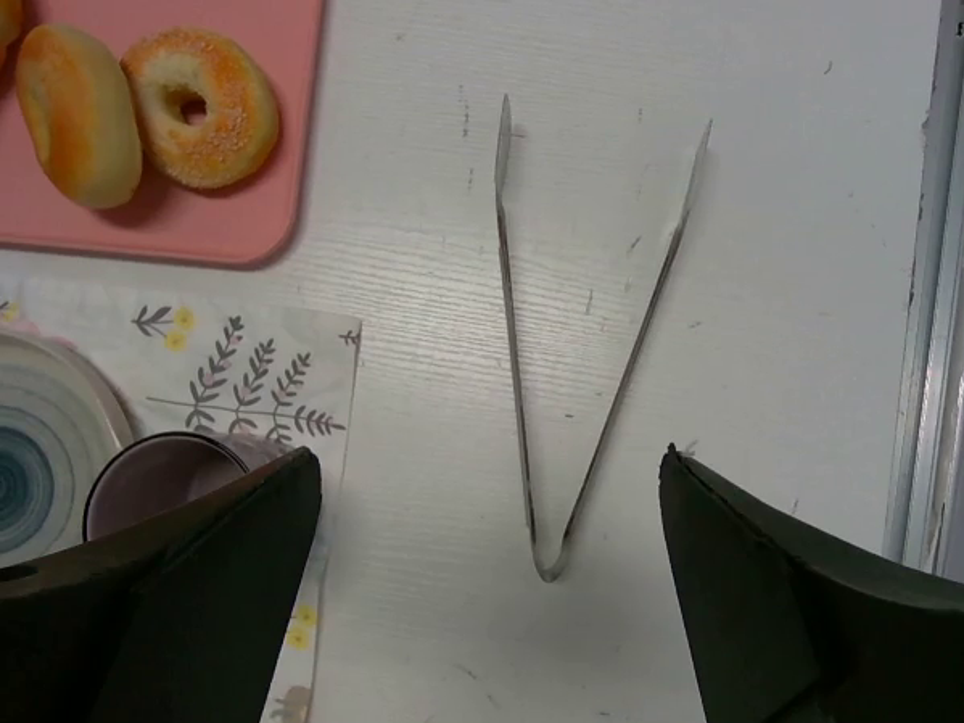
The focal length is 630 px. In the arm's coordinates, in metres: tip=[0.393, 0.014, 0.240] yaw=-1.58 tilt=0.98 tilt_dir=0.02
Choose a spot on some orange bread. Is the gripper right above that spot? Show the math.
Orange bread: pixel (181, 68)
Spot straight below the gripper: (520, 458)
Error right in the picture ≈ -0.193 m
Error up in the picture ≈ 0.216 m
Picture right, in the arm's axes = (cos(yaw), sin(yaw)) = (cos(-1.58), sin(-1.58)) = (-0.009, -1.000)
Picture up, in the arm's axes = (-sin(yaw), cos(yaw)) = (1.000, -0.009)
Move = error right × picture right + error up × picture up = -0.193 × (-0.009, -1.000) + 0.216 × (1.000, -0.009) = (0.218, 0.191) m
Goal = tip + move = (0.393, 0.014) + (0.218, 0.191) = (0.611, 0.205) m
Length of the move = √(0.218² + 0.191²) = 0.290 m
Lined up (within 0.02 m)? 0.290 ≥ 0.02, so no
